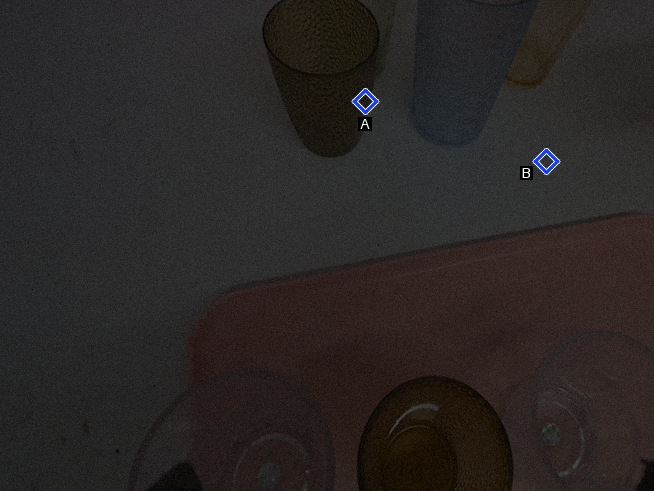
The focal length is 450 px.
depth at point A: 33.0 cm.
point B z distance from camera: 36.7 cm.
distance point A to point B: 17.2 cm.
